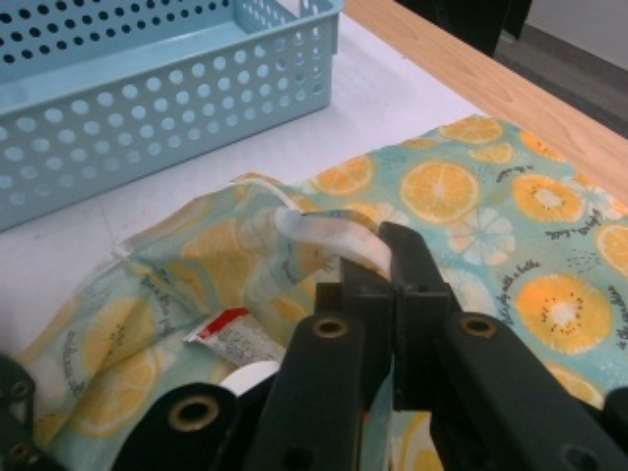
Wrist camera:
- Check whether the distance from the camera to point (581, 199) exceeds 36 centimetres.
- No.
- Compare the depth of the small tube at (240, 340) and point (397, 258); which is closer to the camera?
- Point (397, 258).
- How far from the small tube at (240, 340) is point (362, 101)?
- 24.2 centimetres.
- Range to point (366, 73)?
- 39.7 centimetres.
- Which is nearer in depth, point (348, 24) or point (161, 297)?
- Point (161, 297).
